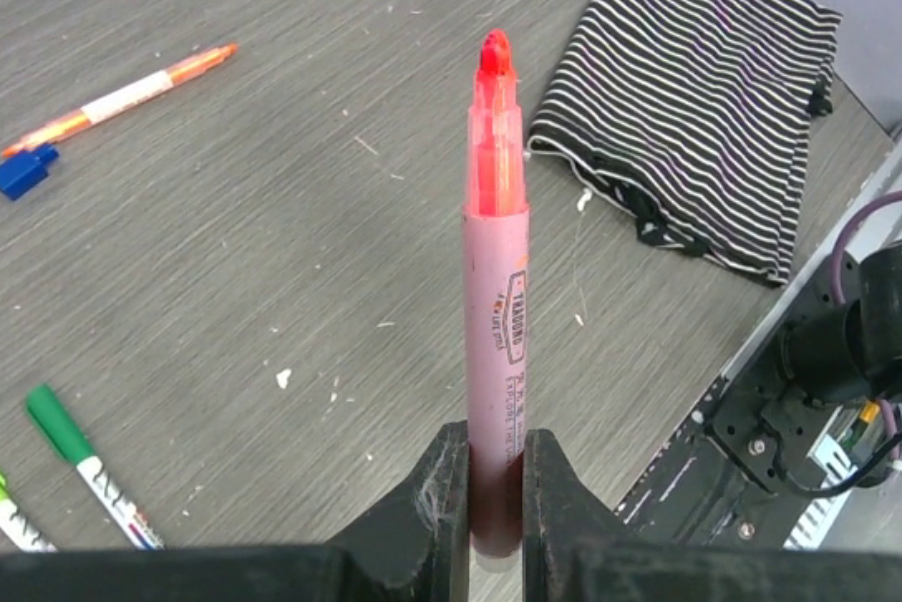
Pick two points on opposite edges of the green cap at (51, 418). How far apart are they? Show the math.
Actual span ≈ 3.9 cm
Endpoints: (33, 392), (81, 459)
Apparent span = √((81 − 33)² + (459 − 392)²) = 82 px
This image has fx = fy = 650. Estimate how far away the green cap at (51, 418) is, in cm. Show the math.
Depth = focal length × actual span / apparent span = 650 × 3.9 / 82 = 30.9 cm
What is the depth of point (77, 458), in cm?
30.3
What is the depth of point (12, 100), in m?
0.338
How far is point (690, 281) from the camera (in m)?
0.455
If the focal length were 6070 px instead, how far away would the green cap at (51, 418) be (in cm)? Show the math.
Depth = focal length × actual span / apparent span = 6070 × 3.9 / 82 = 288.7 cm
